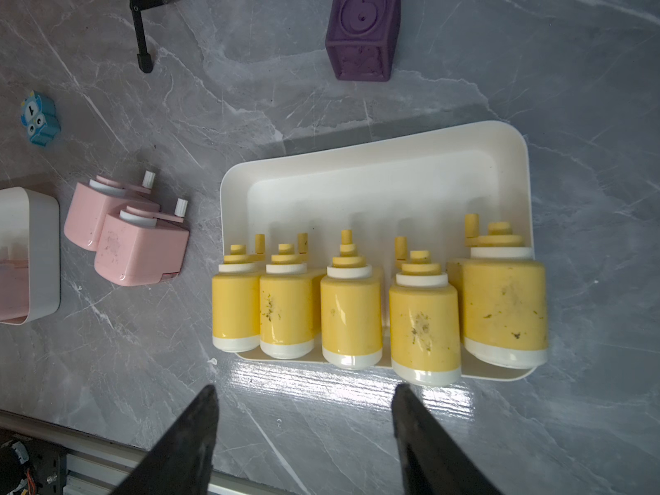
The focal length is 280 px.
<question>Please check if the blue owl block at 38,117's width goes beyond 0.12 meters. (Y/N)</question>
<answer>N.</answer>
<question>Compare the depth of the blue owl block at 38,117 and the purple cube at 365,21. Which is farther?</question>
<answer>The blue owl block.</answer>
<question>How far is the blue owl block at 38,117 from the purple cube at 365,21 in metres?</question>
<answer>0.50 meters.</answer>
